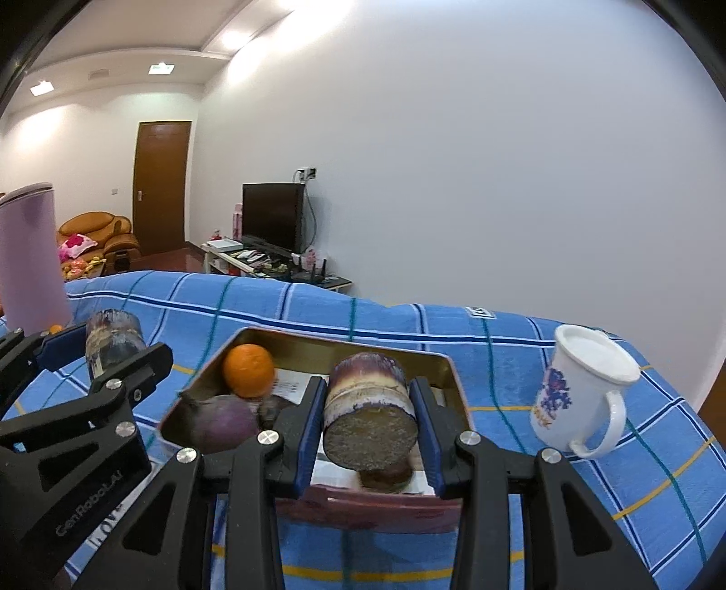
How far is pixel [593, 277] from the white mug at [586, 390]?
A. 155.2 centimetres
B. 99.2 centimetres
B. 99.2 centimetres
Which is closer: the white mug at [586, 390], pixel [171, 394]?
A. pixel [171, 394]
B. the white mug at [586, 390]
B. the white mug at [586, 390]
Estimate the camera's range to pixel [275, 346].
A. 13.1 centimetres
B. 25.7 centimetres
B. 25.7 centimetres
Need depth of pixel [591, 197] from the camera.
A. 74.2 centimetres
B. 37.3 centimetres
A. 74.2 centimetres
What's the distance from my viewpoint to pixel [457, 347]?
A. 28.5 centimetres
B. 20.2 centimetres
A. 28.5 centimetres
